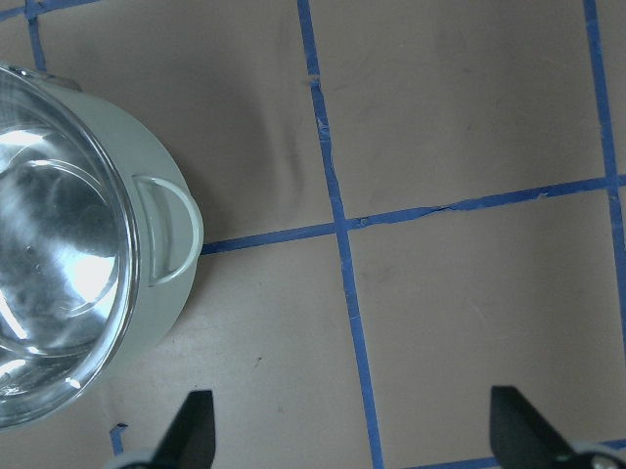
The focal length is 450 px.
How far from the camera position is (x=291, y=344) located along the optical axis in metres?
0.414

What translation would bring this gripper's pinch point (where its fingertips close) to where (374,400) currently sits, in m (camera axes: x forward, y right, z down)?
(0.254, 0.042, 0.093)

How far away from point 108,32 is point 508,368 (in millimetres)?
462

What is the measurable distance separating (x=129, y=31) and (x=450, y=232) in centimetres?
33.1

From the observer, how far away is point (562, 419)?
405 mm

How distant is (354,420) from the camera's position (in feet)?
1.369

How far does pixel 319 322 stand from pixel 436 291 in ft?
0.354

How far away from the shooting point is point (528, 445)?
0.118m

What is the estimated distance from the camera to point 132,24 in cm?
39.7

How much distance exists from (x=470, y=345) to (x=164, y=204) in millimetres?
284

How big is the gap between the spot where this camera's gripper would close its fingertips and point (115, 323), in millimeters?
187

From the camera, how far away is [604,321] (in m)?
0.395

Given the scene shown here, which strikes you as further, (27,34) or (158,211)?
(27,34)

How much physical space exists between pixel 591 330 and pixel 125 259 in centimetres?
38.2

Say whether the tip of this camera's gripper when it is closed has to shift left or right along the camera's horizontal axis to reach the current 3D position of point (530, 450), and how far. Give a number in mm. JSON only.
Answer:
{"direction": "right", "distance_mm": 44}

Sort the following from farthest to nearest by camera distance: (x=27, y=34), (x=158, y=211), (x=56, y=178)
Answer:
(x=27, y=34), (x=56, y=178), (x=158, y=211)

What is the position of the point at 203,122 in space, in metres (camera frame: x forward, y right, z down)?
(0.401, -0.098, -0.099)

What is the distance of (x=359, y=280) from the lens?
405mm

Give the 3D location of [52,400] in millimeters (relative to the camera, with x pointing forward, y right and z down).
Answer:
(313, -181, 114)

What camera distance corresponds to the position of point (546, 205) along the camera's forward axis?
389 millimetres

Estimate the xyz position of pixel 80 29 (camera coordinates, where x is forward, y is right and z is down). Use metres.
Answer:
(0.401, -0.207, -0.181)

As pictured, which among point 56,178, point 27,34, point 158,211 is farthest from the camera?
point 27,34

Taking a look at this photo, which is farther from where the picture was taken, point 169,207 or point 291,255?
point 291,255

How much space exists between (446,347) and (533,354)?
0.076m

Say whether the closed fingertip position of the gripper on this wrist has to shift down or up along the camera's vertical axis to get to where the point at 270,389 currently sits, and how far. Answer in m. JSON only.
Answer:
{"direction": "down", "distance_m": 0.085}

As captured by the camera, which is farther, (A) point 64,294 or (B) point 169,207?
(A) point 64,294

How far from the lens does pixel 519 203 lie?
39.0 cm
